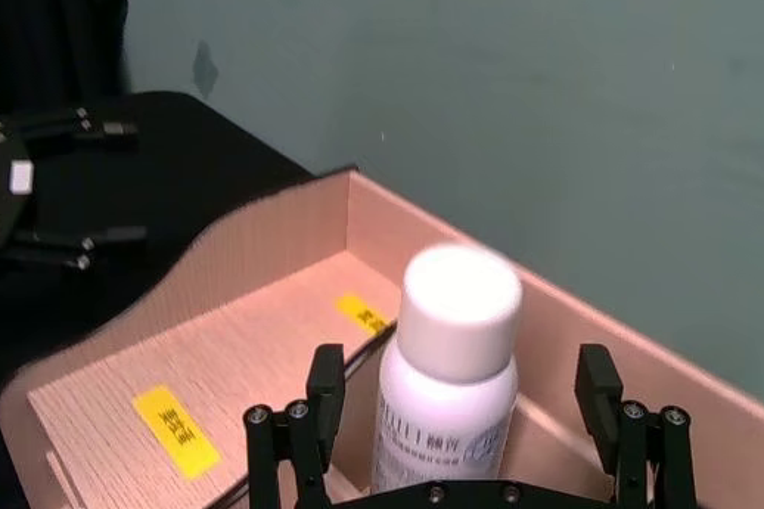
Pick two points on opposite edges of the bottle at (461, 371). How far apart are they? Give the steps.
Real size ≈ 4.1 cm
Edge pixels: (381, 365), (517, 376)
Size in pixels = √((517 − 381)² + (376 − 365)²) = 136 px
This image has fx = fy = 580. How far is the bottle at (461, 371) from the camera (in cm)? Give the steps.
Depth = focal length × real size / size in pixels = 580 × 4.1 / 136 = 17.5 cm
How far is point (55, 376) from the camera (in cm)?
24.7
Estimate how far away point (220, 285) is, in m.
0.294
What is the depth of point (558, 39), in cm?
37.7
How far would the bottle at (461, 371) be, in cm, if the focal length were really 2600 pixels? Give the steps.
Depth = focal length × real size / size in pixels = 2600 × 4.1 / 136 = 78.4 cm
